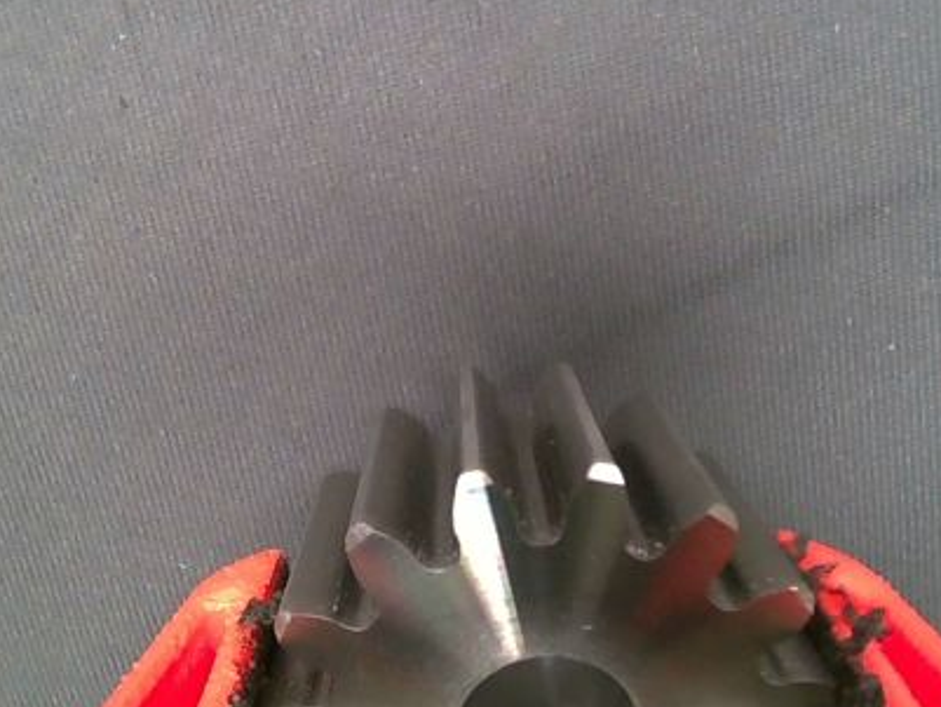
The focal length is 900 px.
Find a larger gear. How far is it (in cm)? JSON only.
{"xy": [547, 658], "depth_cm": 7.4}
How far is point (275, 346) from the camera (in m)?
0.121
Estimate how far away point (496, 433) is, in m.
0.085
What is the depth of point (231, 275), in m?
0.118
